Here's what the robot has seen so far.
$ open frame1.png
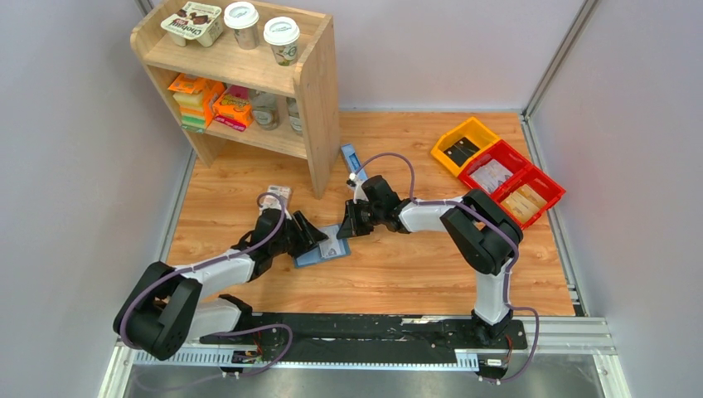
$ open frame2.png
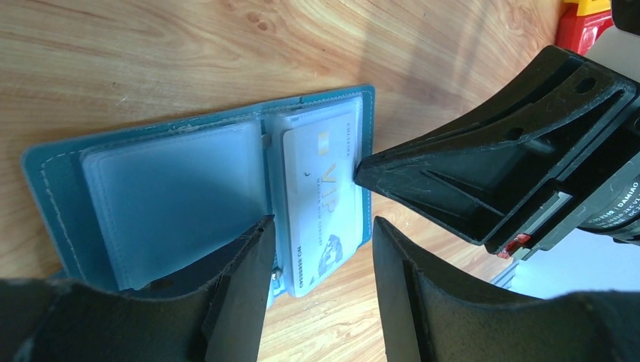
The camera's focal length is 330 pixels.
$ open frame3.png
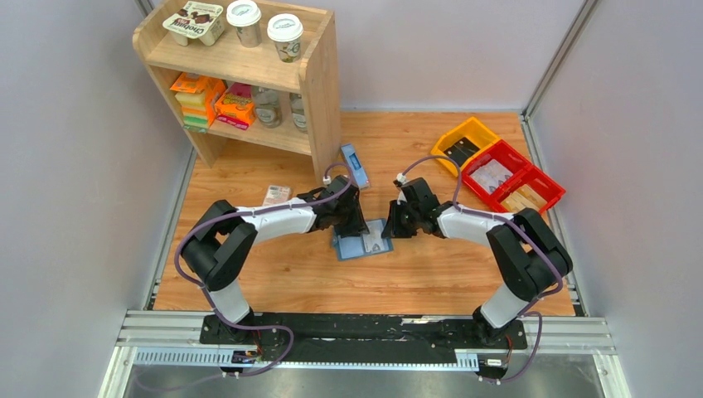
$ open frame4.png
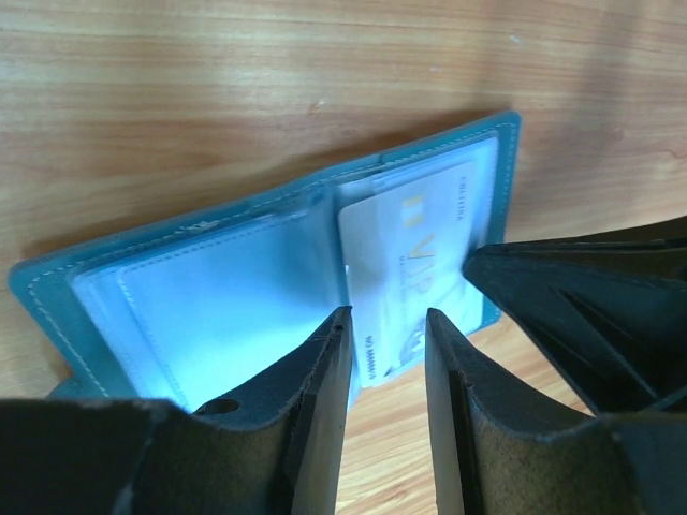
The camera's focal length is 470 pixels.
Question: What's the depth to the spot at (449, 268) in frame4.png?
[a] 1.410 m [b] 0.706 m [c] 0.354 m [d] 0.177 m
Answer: [d] 0.177 m

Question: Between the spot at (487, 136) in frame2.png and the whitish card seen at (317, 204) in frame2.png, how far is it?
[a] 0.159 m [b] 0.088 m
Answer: [b] 0.088 m

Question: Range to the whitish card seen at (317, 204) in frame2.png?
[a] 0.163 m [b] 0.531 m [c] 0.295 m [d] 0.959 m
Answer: [a] 0.163 m

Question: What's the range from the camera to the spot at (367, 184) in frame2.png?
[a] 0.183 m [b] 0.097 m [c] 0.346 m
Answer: [a] 0.183 m

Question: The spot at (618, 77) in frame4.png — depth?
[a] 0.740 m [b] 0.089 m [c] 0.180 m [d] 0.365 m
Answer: [c] 0.180 m

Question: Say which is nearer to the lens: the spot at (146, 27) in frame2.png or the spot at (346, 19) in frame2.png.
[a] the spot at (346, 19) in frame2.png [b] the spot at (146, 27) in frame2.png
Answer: [b] the spot at (146, 27) in frame2.png

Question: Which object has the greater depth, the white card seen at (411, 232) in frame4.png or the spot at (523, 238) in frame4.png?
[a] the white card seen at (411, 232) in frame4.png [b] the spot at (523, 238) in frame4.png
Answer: [b] the spot at (523, 238) in frame4.png

